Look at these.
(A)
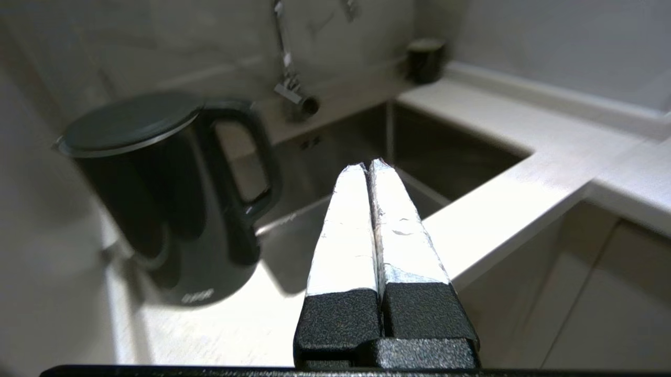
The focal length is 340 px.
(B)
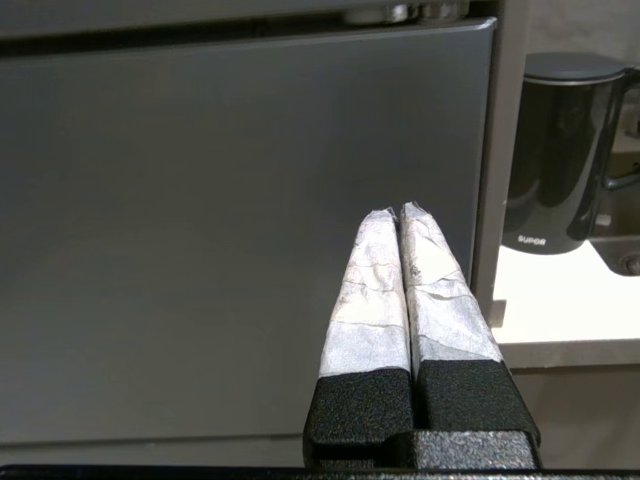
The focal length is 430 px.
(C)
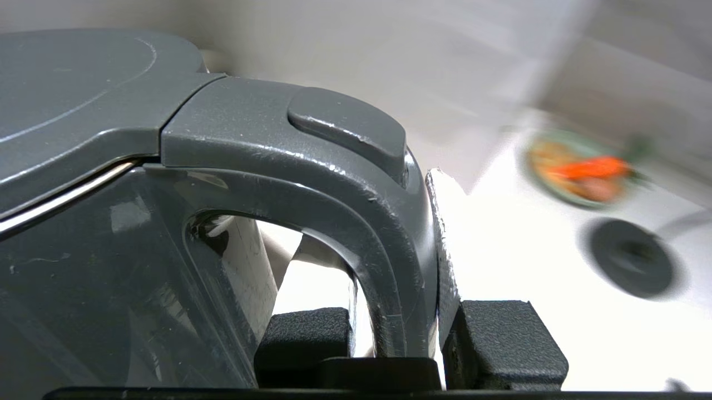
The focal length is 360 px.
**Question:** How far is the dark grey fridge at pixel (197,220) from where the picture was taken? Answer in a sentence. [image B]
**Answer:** That's 28.7 centimetres.

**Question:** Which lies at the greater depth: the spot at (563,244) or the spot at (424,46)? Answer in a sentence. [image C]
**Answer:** The spot at (563,244) is further away.

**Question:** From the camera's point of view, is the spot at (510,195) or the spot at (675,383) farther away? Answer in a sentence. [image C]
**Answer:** I think the spot at (510,195).

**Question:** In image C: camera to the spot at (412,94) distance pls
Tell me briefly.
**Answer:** 45.9 centimetres, roughly.

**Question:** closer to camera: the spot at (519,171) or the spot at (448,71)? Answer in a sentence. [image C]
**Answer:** That's the spot at (448,71).

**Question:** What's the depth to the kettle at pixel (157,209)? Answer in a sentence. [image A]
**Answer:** The depth is 32.4 centimetres.

